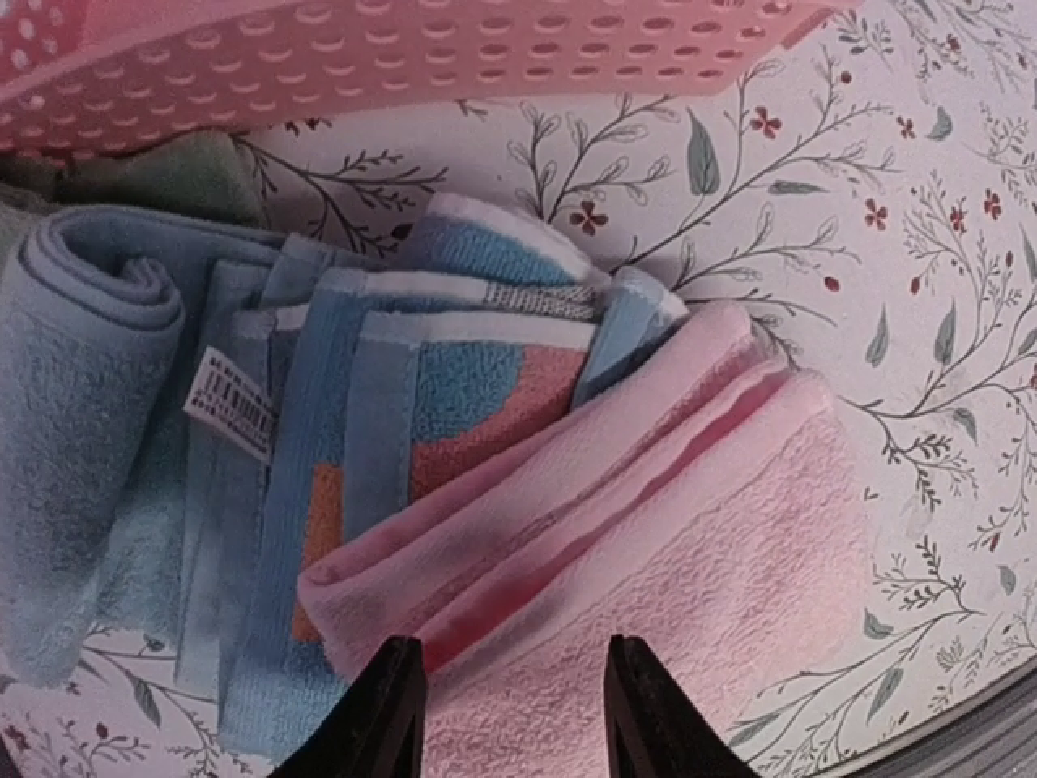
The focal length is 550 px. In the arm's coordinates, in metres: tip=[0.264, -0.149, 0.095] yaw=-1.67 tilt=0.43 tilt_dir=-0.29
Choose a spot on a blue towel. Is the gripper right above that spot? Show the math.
Blue towel: pixel (645, 312)
Where the gripper would land: (507, 621)
Offset right in the picture ~ 0.037 m
Offset up in the picture ~ 0.069 m
Picture right, in the arm's axes = (cos(yaw), sin(yaw)) = (cos(-1.67), sin(-1.67)) = (-0.099, -0.995)
Picture up, in the arm's axes = (-sin(yaw), cos(yaw)) = (0.995, -0.099)
Move = offset right * picture right + offset up * picture up = 0.037 * (-0.099, -0.995) + 0.069 * (0.995, -0.099) = (0.065, -0.044) m
New position = tip + move = (0.264, -0.149) + (0.065, -0.044) = (0.329, -0.193) m
Length of the move = sqrt(0.065**2 + (-0.044)**2) = 0.078 m
Lined up (within 0.02 m)? 0.078 >= 0.02, so no
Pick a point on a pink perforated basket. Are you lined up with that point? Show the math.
Pink perforated basket: pixel (102, 76)
Where the gripper would land: (507, 621)
Offset right in the picture ~ -0.108 m
Offset up in the picture ~ 0.132 m
Picture right, in the arm's axes = (cos(yaw), sin(yaw)) = (cos(-1.67), sin(-1.67)) = (-0.099, -0.995)
Picture up, in the arm's axes = (-sin(yaw), cos(yaw)) = (0.995, -0.099)
Move = offset right * picture right + offset up * picture up = -0.108 * (-0.099, -0.995) + 0.132 * (0.995, -0.099) = (0.142, 0.094) m
New position = tip + move = (0.264, -0.149) + (0.142, 0.094) = (0.406, -0.055) m
Length of the move = sqrt(0.142**2 + 0.094**2) = 0.170 m
Lined up (within 0.02 m)? 0.170 >= 0.02, so no
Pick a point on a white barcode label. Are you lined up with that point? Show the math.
White barcode label: pixel (229, 401)
Where the gripper would land: (507, 621)
Offset right in the picture ~ -0.071 m
Offset up in the picture ~ 0.045 m
Picture right, in the arm's axes = (cos(yaw), sin(yaw)) = (cos(-1.67), sin(-1.67)) = (-0.099, -0.995)
Picture up, in the arm's axes = (-sin(yaw), cos(yaw)) = (0.995, -0.099)
Move = offset right * picture right + offset up * picture up = -0.071 * (-0.099, -0.995) + 0.045 * (0.995, -0.099) = (0.052, 0.066) m
New position = tip + move = (0.264, -0.149) + (0.052, 0.066) = (0.316, -0.083) m
Length of the move = sqrt(0.052**2 + 0.066**2) = 0.084 m
Lined up (within 0.02 m)? 0.084 >= 0.02, so no
